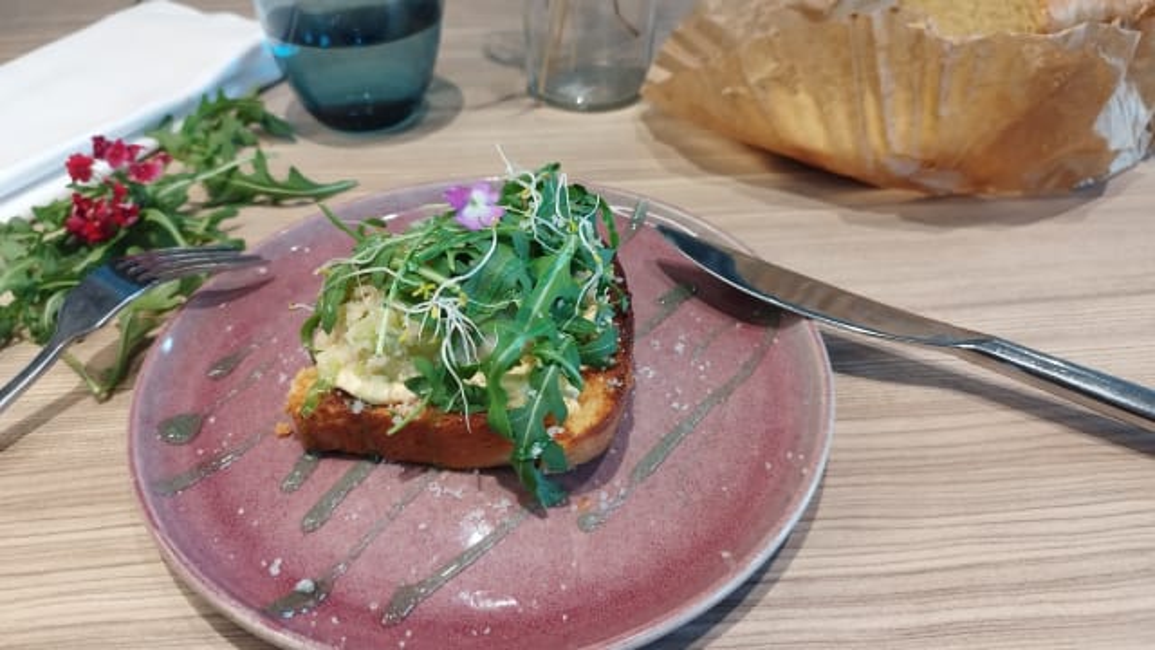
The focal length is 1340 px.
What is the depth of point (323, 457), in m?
0.414
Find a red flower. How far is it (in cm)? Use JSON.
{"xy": [101, 215], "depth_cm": 49.3}
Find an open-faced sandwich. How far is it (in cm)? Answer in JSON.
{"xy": [475, 334], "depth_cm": 40.3}
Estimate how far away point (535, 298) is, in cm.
40.2
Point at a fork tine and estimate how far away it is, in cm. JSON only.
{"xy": [183, 262], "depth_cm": 46.7}
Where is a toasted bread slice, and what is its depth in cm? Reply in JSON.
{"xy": [462, 428], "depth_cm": 39.8}
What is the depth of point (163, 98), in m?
0.579
